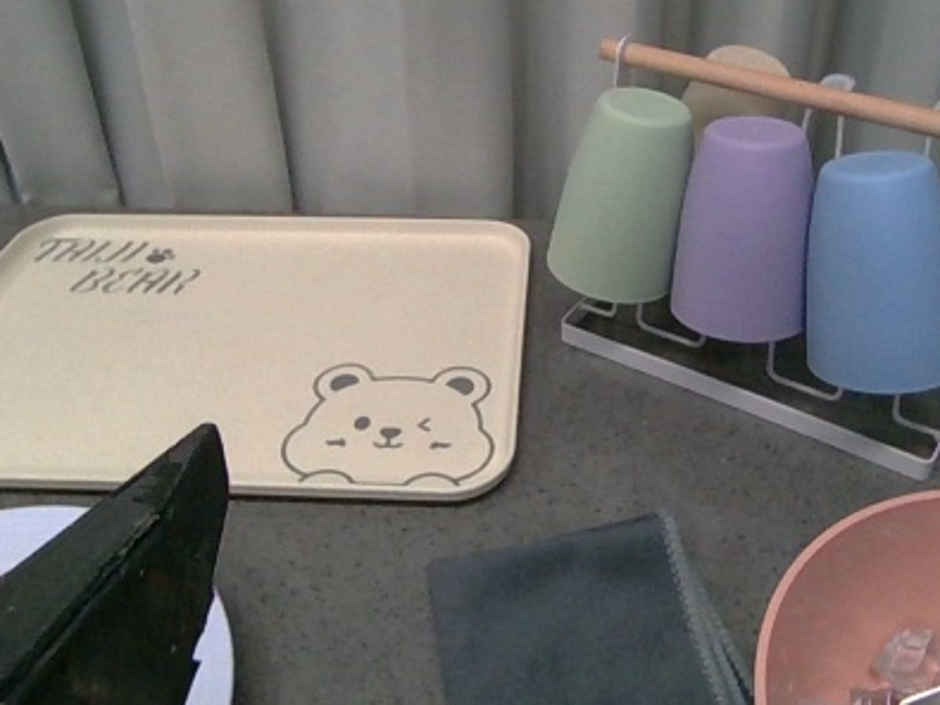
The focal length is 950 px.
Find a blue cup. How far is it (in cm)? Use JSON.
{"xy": [886, 332], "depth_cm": 45.5}
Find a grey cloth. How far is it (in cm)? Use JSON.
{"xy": [591, 663], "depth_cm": 39.9}
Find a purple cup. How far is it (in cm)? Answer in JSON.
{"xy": [738, 270], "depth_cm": 49.3}
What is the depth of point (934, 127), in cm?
47.1
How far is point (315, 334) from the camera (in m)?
0.62
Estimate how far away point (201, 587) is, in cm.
9.3
